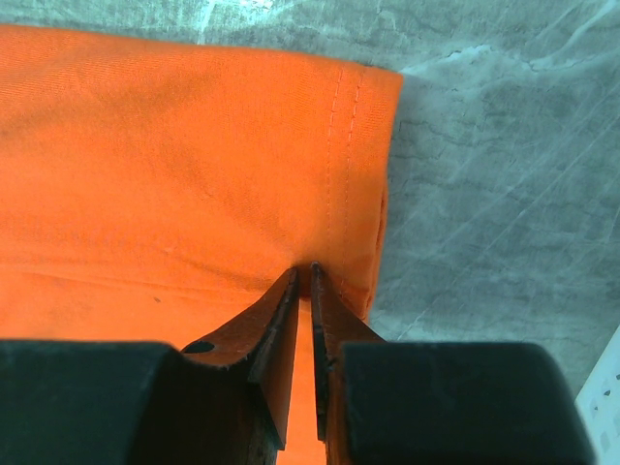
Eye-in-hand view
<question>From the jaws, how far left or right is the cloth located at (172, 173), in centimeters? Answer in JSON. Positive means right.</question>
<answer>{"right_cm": -4.6}</answer>
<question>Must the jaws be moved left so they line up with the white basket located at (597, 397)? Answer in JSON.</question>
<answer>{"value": false}</answer>
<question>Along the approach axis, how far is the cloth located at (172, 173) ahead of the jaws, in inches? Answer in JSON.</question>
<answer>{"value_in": 0.8}</answer>
